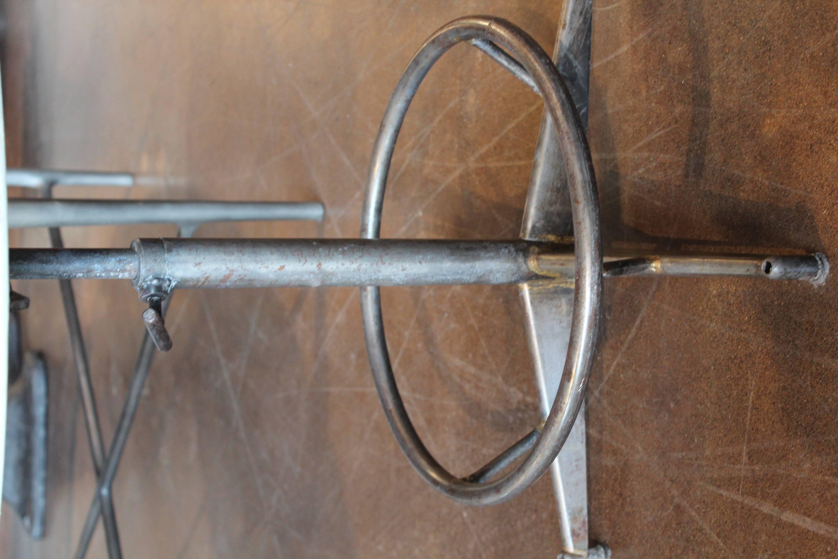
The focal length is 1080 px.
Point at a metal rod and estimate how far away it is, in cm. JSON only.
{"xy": [379, 262], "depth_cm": 92.0}
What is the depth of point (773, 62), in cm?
93.2
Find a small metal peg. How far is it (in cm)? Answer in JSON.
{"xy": [157, 326], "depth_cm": 80.1}
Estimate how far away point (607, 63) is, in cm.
109.1
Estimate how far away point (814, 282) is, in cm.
89.7
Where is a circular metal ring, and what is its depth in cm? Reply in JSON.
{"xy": [582, 247], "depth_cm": 80.2}
